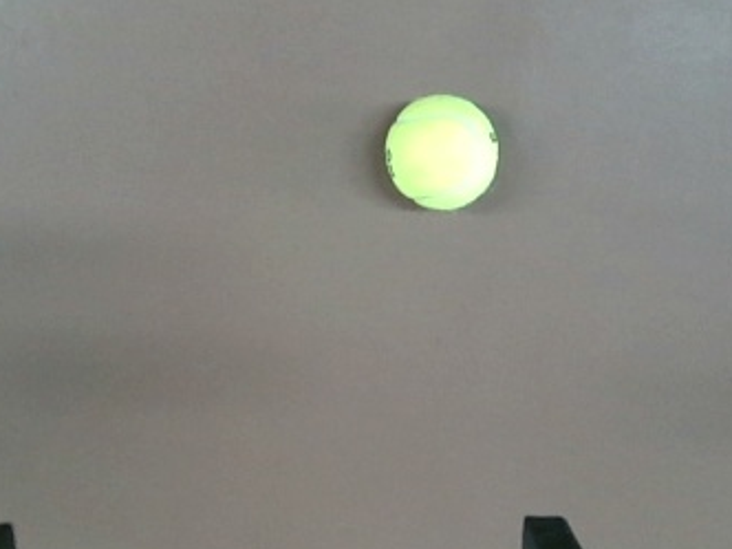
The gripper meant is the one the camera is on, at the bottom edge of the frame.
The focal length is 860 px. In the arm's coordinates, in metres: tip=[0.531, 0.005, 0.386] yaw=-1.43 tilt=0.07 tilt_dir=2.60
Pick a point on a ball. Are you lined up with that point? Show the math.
Ball: at (444, 153)
Spot straight below the gripper: (340, 228)
Error right in the image ≈ 0.063 m
Error up in the image ≈ 0.050 m
Image right, in the arm's axes = (cos(yaw), sin(yaw)) = (cos(-1.43), sin(-1.43)) = (0.140, -0.990)
Image up, in the arm's axes = (-sin(yaw), cos(yaw)) = (0.990, 0.140)
Move = error right * image right + error up * image up = 0.063 * (0.140, -0.990) + 0.050 * (0.990, 0.140) = (0.058, -0.055) m
New position = tip + move = (0.531, 0.005) + (0.058, -0.055) = (0.589, -0.050) m
Length of the move = sqrt(0.058^2 + (-0.055)^2) = 0.080 m
Lined up (within 0.02 m)? 0.080 >= 0.02, so no
